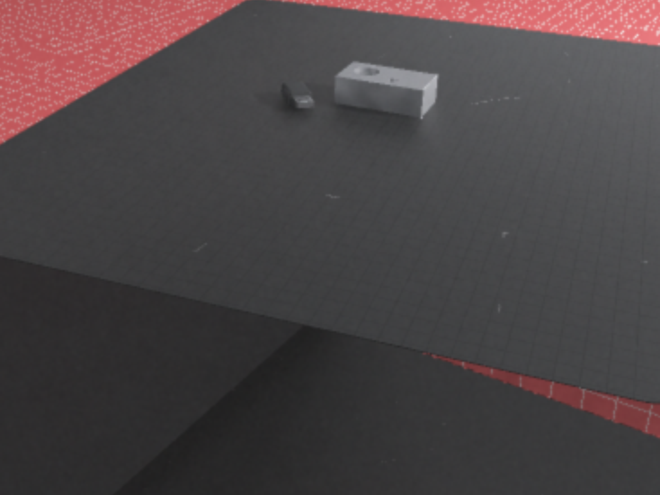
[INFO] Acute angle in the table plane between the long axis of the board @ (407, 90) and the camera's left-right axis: 21 degrees
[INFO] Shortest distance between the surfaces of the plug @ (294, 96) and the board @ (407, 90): 1.7 cm
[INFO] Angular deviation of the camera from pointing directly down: 61 degrees
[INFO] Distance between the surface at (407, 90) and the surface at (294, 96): 7.7 cm
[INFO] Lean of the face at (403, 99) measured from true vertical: 0 degrees
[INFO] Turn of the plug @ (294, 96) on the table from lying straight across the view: 72 degrees
